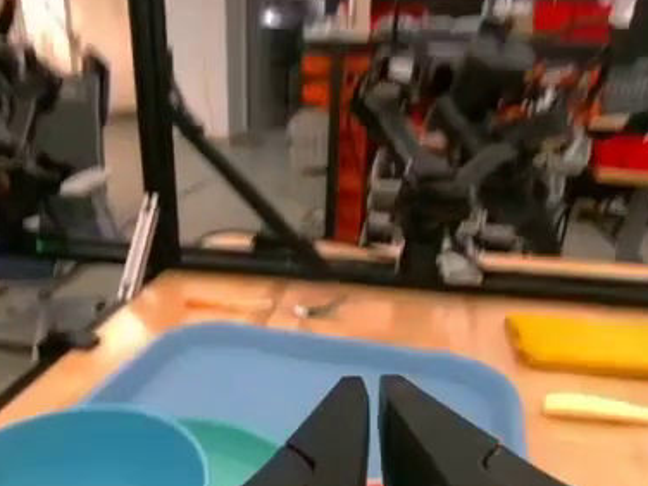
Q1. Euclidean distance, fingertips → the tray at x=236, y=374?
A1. 43.7 cm

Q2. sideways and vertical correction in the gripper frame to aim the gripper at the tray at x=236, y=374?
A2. left 8.5 cm, down 19.9 cm

